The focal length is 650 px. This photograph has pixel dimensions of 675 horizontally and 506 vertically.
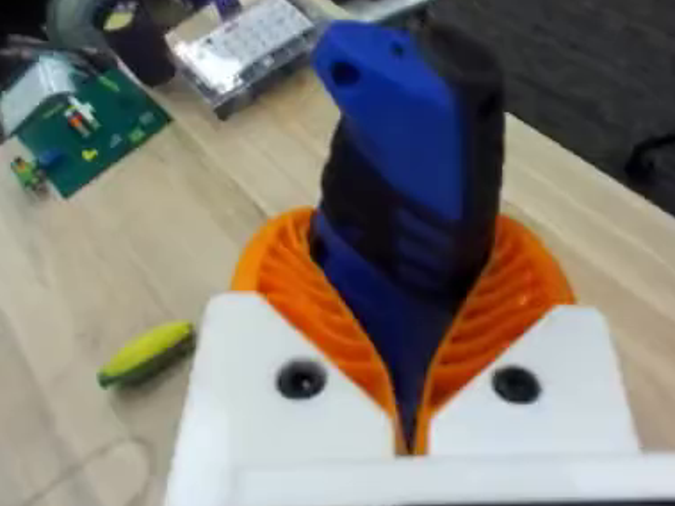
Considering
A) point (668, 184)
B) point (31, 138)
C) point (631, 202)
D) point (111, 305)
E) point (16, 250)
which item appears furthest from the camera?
point (668, 184)

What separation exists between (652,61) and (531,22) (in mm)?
466

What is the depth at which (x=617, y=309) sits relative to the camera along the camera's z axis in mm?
588

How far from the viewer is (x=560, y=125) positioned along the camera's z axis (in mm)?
1908

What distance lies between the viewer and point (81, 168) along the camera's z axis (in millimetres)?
938

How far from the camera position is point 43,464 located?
657 mm

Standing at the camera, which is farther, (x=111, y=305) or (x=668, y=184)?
(x=668, y=184)

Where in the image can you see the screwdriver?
[408, 138]

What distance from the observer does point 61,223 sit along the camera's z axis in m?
0.882

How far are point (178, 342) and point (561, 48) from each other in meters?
1.857

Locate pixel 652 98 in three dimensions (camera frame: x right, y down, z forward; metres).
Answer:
(0.944, -0.461, 1.863)

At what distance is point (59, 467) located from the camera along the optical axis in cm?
64.9

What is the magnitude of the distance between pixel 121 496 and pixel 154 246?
11.72 inches

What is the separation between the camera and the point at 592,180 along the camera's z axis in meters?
0.683

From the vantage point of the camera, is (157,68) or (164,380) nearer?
(164,380)

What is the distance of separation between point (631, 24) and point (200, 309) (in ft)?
6.406

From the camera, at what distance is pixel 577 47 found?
6.849ft

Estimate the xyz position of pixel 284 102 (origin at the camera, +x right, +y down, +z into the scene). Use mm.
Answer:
(-74, -213, 917)
